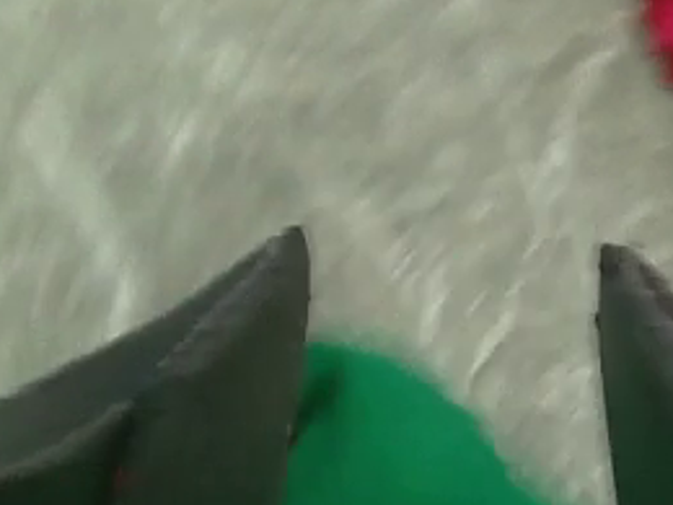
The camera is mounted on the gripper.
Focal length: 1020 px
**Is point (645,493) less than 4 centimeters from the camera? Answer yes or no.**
No

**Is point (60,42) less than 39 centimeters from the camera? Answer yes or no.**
No

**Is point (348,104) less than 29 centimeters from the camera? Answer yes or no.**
No

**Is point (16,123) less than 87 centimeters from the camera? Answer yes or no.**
Yes

